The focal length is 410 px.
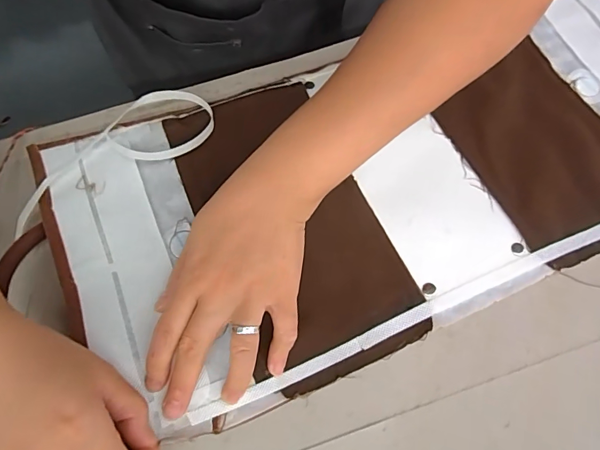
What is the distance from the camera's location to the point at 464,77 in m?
0.24

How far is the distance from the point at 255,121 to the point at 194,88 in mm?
72

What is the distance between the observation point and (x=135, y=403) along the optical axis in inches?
9.25

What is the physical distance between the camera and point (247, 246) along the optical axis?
0.771 ft

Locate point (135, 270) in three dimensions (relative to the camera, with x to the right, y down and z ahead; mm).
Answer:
(-113, 31, 279)

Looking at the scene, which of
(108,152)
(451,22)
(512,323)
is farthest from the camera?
(108,152)

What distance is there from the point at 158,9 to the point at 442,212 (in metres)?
0.30

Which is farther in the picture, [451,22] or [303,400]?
[303,400]

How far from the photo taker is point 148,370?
0.24 metres

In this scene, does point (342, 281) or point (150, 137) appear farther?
point (150, 137)

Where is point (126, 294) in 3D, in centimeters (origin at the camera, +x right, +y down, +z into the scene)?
(-11.5, 4.6, 27.1)

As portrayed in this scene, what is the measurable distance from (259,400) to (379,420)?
0.239ft

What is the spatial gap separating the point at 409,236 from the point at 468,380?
10.0 centimetres

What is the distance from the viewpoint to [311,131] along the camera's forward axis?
239mm

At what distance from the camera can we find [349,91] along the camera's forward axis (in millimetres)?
235

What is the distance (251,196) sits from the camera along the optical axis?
0.790 ft

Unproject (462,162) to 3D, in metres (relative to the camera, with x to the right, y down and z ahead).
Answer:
(0.129, -0.050, 0.325)

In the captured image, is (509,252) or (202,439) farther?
(509,252)

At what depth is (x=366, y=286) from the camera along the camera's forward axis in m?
0.28

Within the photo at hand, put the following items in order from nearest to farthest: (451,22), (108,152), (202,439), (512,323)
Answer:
(451,22)
(202,439)
(512,323)
(108,152)

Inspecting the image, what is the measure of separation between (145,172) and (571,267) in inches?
12.37

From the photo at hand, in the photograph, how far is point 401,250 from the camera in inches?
11.49

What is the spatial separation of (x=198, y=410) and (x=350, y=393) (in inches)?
3.66
